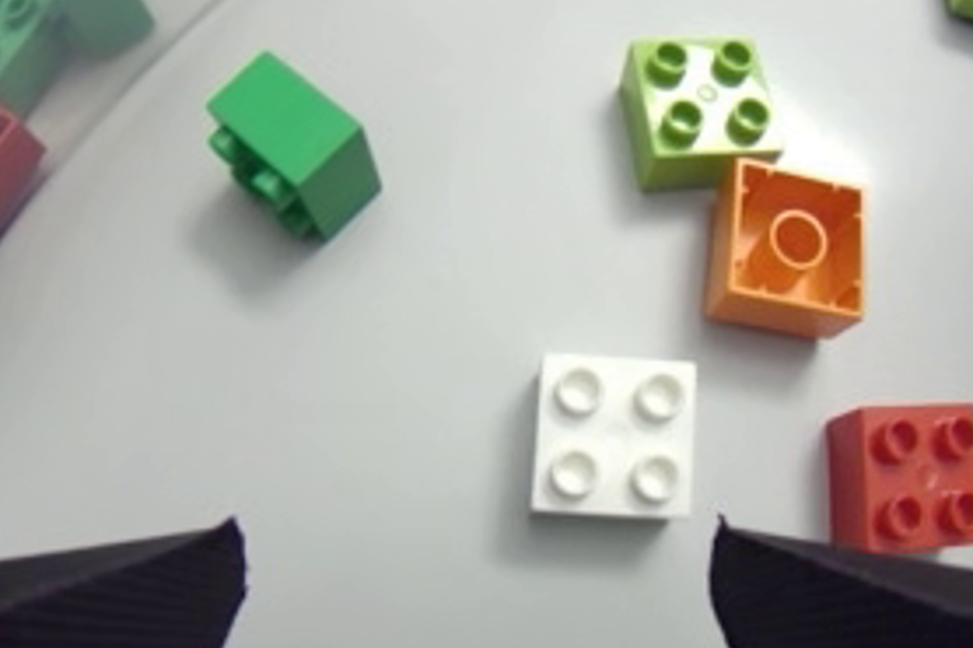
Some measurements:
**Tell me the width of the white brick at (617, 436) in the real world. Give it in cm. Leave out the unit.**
3.2

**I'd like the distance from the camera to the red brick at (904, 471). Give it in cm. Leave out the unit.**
14.9

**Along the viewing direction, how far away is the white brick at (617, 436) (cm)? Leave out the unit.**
15.4

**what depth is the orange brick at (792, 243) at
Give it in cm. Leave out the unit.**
16.7

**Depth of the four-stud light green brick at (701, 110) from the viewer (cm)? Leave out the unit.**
16.6

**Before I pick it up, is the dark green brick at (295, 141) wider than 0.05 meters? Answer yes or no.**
no

